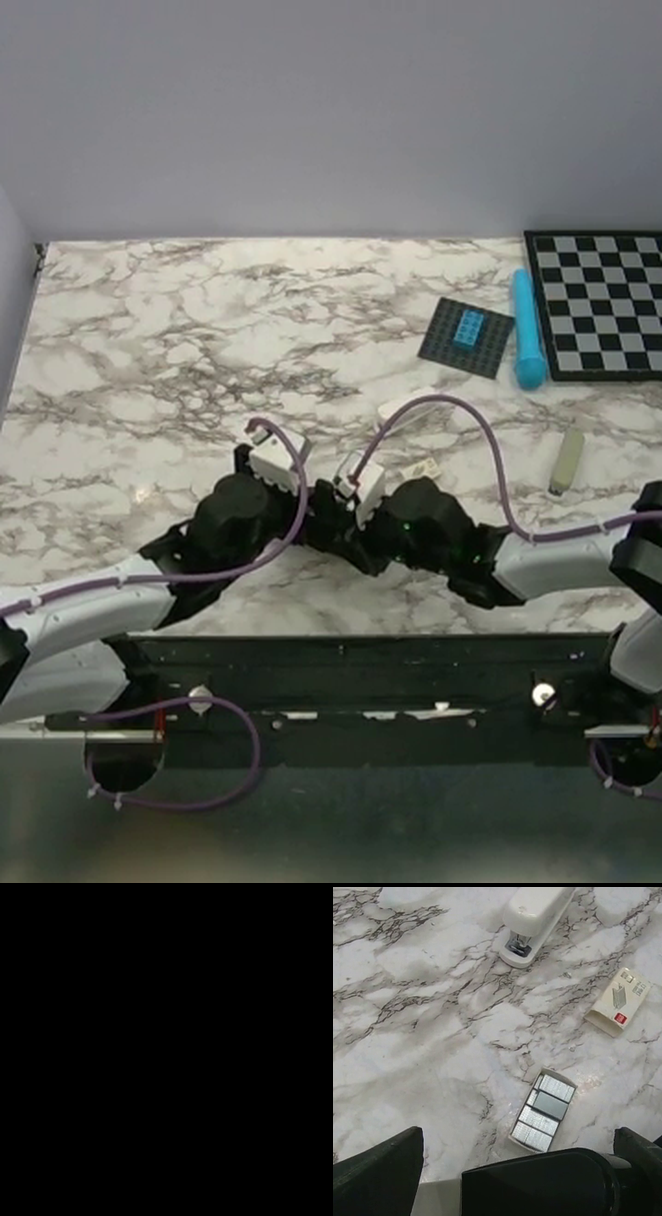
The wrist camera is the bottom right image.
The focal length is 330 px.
Input: How far is the staples @ (543,1111) from the end effector fingertips, in metres?
Output: 0.082 m
Input: Determine whether the stapler @ (547,1205) is within 0.03 m of the end-effector fingertips. Write 1 for yes and 0 for no.
Output: 0
